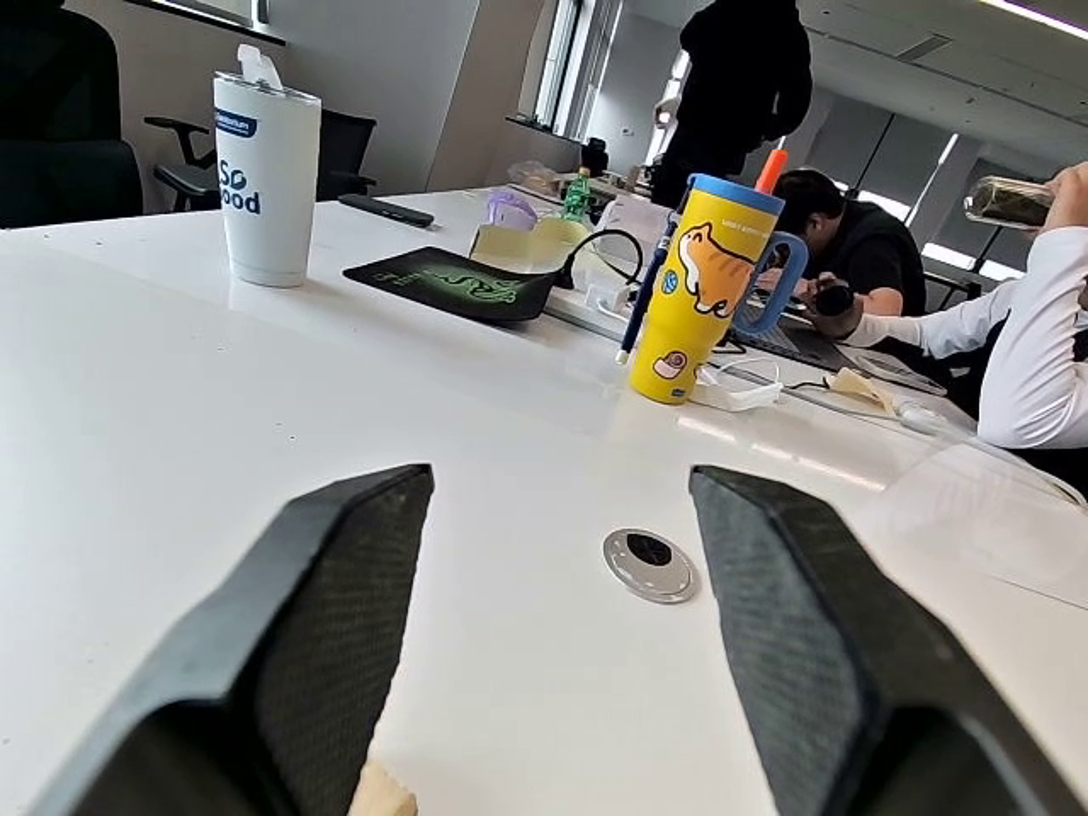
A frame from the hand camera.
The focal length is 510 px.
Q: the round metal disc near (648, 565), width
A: approximately 5.6 cm
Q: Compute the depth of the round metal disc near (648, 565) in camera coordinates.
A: approximately 29.7 cm
